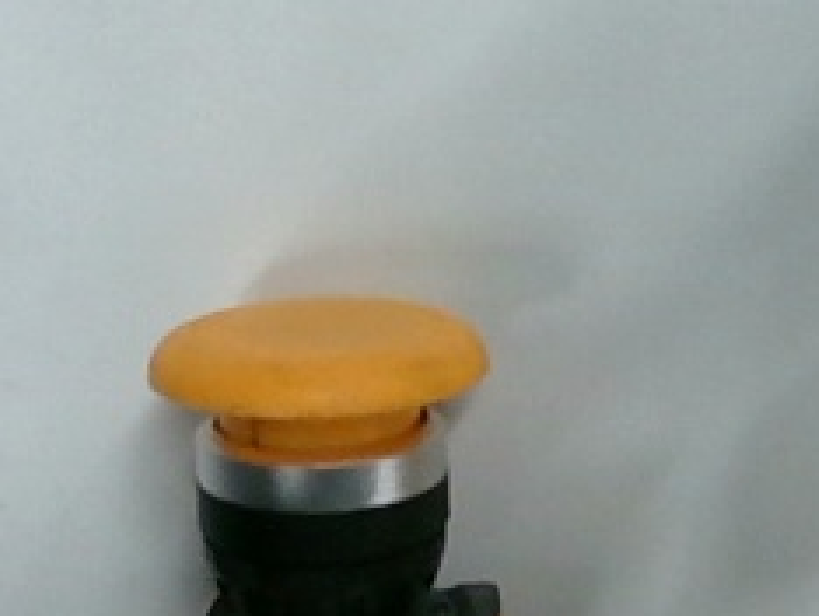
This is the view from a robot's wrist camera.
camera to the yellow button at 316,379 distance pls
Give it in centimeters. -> 14.7 centimeters
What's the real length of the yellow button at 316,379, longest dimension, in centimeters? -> 3.7 centimeters
